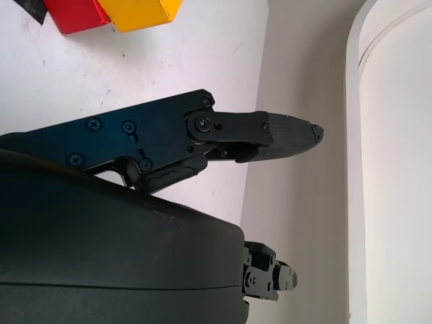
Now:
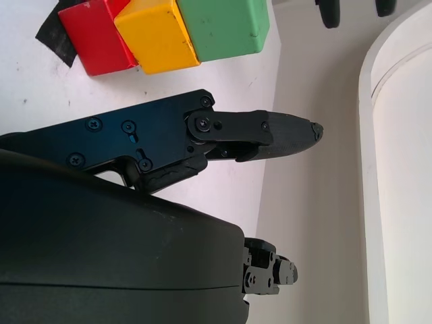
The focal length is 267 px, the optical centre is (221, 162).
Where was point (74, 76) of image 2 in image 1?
[47, 34]
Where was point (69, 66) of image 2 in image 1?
[41, 23]
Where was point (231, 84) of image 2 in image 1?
[215, 48]
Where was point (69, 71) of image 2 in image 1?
[40, 29]
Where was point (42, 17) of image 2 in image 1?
out of view
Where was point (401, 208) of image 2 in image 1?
[381, 173]
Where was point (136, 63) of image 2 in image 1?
[109, 20]
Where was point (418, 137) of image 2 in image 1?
[401, 103]
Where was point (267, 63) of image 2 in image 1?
[254, 28]
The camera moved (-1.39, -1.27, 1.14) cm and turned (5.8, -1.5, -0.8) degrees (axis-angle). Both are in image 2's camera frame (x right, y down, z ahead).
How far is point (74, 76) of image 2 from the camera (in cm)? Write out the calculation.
Match in image 1: (47, 34)
Lens distortion: small
Corrected for the turn = (47, 34) rotated by (-5.8, 1.5, 0.8) degrees = (65, 65)
Shift in y = 65 - 76 = -11 px
Pixels from centre = 65 - 162 = -97 px
Depth = (focal length * move down - pixels from centre * move ahead) / shift = (267 * (-1.27) - (-97) * 1.14) / (-11) = (-339.09 - (-110.58)) / (-11) = -228.51 / (-11) = 20.8 cm
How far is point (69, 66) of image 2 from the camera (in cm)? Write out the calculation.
Match in image 1: (41, 23)
Lens distortion: small
Corrected for the turn = (41, 23) rotated by (-5.8, 1.5, 0.8) degrees = (60, 55)
Shift in y = 55 - 66 = -11 px
Pixels from centre = 55 - 162 = -107 px
Depth = (focal length * move down - pixels from centre * move ahead) / shift = (267 * (-1.27) - (-107) * 1.14) / (-11) = (-339.09 - (-121.98)) / (-11) = -217.11 / (-11) = 19.7 cm
